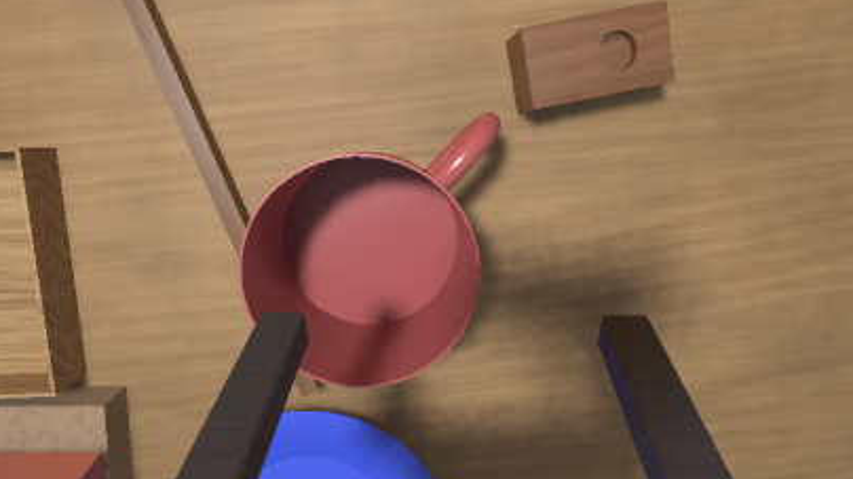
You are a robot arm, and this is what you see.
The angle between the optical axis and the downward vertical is 10 degrees.
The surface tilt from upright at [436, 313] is 1 degree.
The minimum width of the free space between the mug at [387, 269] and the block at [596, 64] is 19 millimetres.
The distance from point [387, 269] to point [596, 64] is 140 millimetres.
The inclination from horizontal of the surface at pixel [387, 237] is 0 degrees.
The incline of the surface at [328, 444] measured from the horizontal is 25 degrees.
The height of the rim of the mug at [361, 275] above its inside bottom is 74 millimetres.
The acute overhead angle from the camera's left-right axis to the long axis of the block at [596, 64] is 11 degrees.
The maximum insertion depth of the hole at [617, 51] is 6 millimetres.
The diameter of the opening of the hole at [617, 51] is 18 millimetres.
